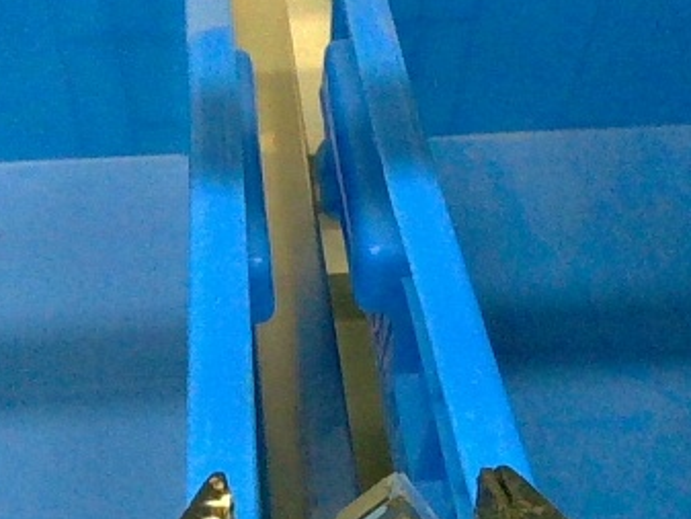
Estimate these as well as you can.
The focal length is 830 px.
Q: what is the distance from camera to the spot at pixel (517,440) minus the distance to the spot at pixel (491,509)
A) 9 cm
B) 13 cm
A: A) 9 cm
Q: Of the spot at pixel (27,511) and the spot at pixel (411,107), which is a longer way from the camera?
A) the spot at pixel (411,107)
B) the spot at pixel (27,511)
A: B) the spot at pixel (27,511)
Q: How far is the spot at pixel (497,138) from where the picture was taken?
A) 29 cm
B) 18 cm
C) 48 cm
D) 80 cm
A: C) 48 cm
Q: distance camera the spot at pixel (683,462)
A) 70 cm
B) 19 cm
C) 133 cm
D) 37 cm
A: D) 37 cm
